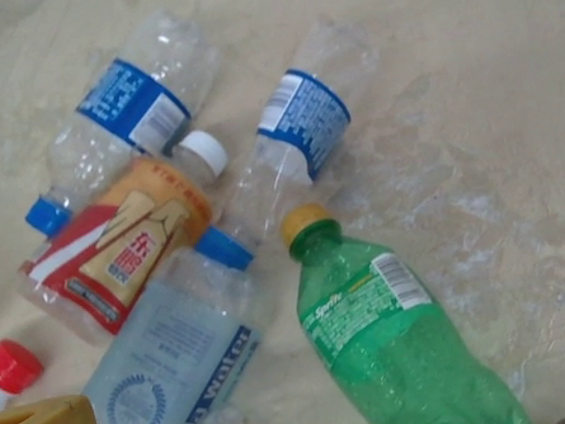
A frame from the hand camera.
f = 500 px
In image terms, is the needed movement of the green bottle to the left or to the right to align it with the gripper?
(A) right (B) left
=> B
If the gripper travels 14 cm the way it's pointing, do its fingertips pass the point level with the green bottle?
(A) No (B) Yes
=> B
